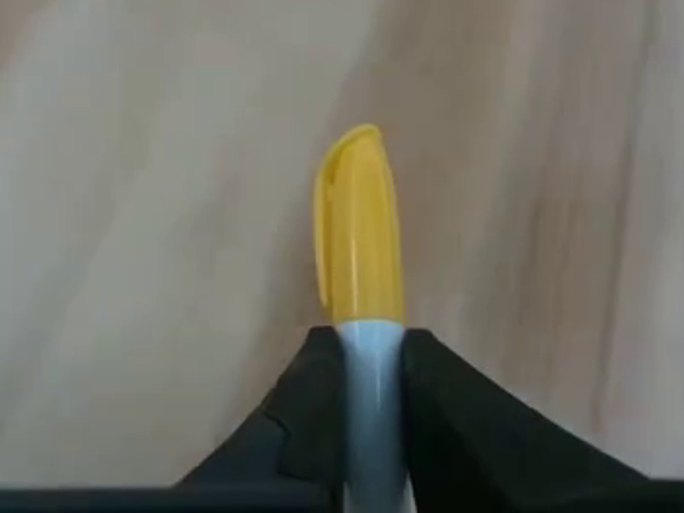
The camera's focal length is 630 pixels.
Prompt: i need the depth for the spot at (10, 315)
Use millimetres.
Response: 137 mm

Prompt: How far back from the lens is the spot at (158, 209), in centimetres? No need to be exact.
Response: 15 cm

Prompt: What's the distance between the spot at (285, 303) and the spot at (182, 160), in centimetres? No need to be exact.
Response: 5 cm

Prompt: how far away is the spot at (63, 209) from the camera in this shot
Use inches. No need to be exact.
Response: 6 in

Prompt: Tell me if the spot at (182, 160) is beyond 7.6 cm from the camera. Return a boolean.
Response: True

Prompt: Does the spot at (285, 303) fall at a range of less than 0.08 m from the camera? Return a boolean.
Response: False

